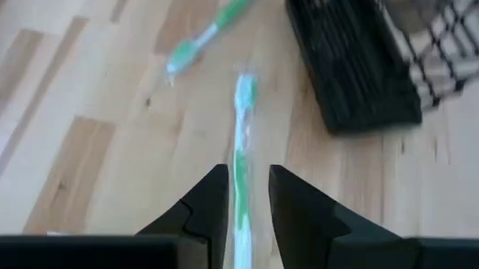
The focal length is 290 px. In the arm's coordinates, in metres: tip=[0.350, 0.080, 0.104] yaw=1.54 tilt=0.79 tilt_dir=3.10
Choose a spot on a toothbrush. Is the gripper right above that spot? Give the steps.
Toothbrush: pixel (245, 91)
Going straight down, the gripper lands at: (233, 218)
Error right in the image ≈ 0.012 m
Error up in the image ≈ 0.105 m
Image right, in the arm's axes = (cos(yaw), sin(yaw)) = (cos(1.54), sin(1.54)) = (0.031, 1.000)
Image up, in the arm's axes = (-sin(yaw), cos(yaw)) = (-1.000, 0.031)
Move = error right × image right + error up × image up = 0.012 × (0.031, 1.000) + 0.105 × (-1.000, 0.031) = (-0.105, 0.015) m
Goal = tip + move = (0.350, 0.080) + (-0.105, 0.015) = (0.245, 0.095) m
Distance to move = √((-0.105)² + 0.015²) = 0.106 m
Lined up (within 0.02 m)? 0.106 ≥ 0.02, so no
